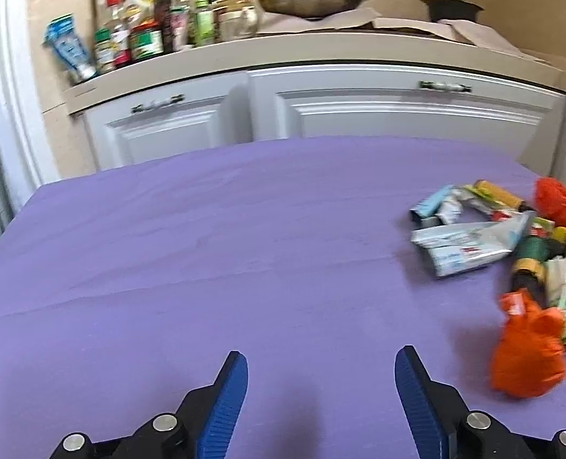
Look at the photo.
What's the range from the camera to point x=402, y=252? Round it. 23 cm
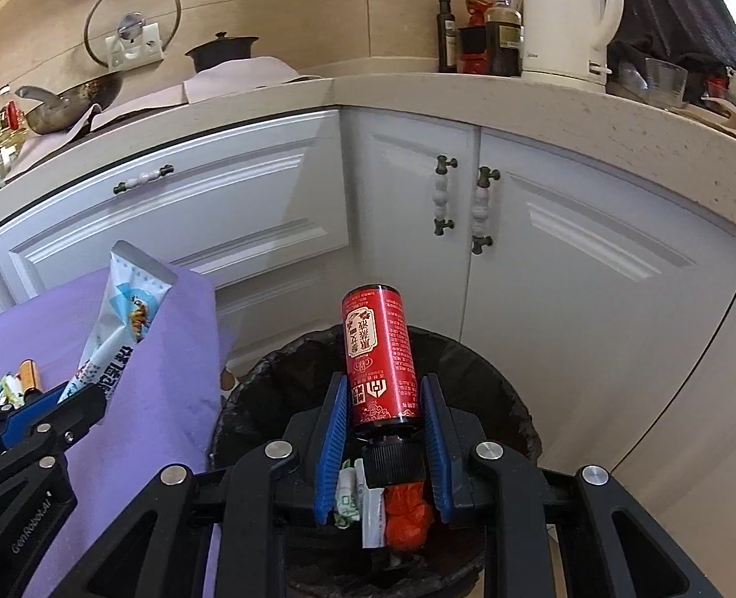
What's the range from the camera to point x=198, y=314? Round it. 37 cm
